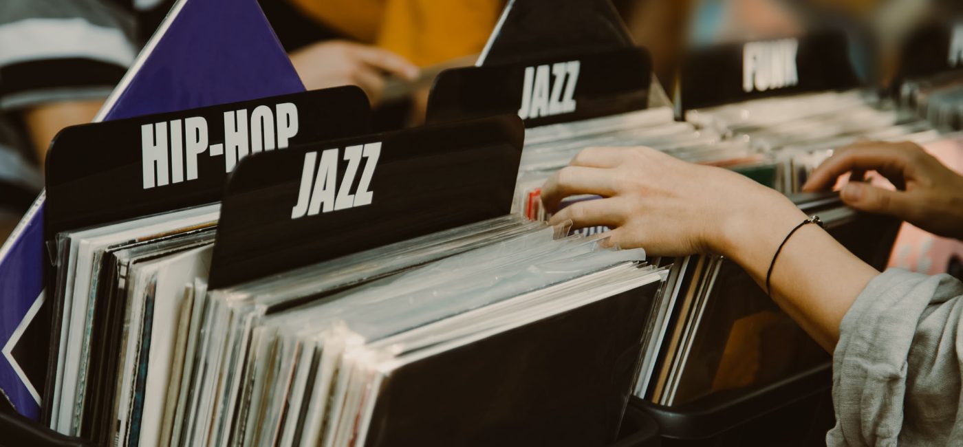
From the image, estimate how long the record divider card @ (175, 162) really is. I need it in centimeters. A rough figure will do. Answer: 25 cm
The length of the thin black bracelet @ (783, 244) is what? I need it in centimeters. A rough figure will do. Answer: 8 cm
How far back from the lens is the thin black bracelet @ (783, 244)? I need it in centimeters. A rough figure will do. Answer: 107 cm
